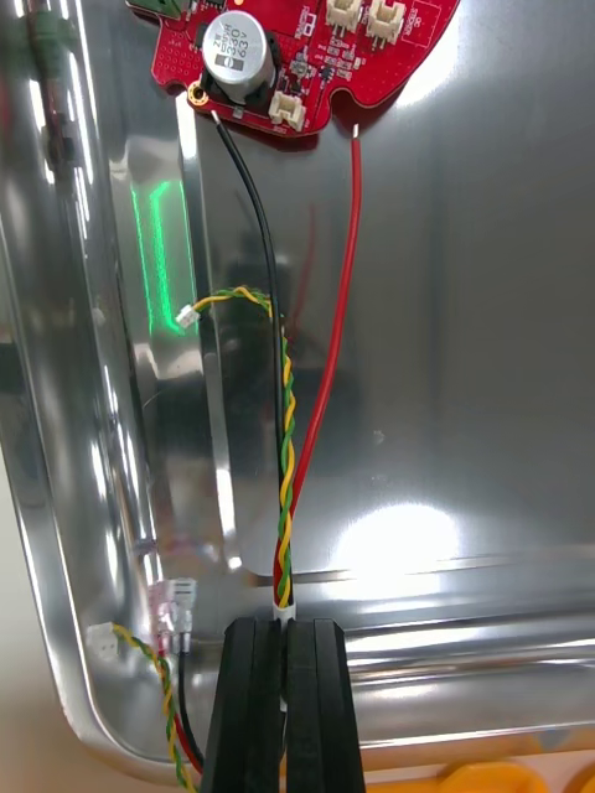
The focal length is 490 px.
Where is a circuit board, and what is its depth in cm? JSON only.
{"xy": [312, 58], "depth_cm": 12.7}
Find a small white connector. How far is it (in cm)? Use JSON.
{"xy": [291, 112], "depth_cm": 12.8}
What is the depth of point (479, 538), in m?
0.174
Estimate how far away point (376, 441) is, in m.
0.164
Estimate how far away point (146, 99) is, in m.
0.138
